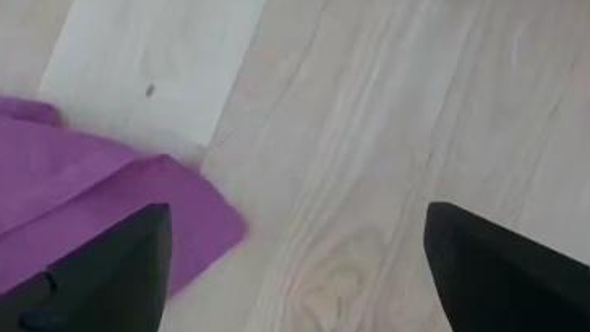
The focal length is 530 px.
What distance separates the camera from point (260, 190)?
0.804 feet

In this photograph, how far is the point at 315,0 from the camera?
24.7cm

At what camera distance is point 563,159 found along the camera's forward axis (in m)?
0.237

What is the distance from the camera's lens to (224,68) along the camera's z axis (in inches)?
9.78

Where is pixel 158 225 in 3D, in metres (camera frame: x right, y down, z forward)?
(-0.025, 0.011, 0.094)

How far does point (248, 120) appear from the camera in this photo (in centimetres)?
24.7

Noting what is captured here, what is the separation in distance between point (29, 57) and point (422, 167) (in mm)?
200

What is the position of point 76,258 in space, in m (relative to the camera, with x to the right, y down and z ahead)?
(-0.033, 0.014, 0.077)

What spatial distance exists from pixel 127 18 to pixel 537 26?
7.59 inches

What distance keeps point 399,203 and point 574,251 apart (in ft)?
0.249

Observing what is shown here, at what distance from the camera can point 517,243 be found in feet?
0.287

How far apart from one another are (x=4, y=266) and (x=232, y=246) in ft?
0.346

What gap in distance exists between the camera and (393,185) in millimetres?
242

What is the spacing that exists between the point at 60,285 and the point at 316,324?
18.6 cm

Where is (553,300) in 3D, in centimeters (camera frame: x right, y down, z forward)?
(3.3, 1.7, 7.1)

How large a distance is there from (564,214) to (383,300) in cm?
8.7

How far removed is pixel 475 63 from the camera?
9.50 inches

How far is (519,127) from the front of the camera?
0.239 meters
